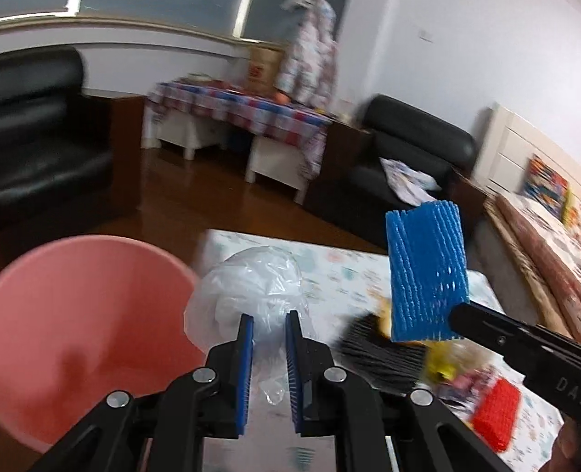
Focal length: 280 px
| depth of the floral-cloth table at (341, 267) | 0.38 m |
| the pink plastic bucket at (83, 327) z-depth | 0.26 m |
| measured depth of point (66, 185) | 0.75 m |
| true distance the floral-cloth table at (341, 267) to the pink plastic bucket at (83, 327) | 0.35 m |
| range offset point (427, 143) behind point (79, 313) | 1.37 m |
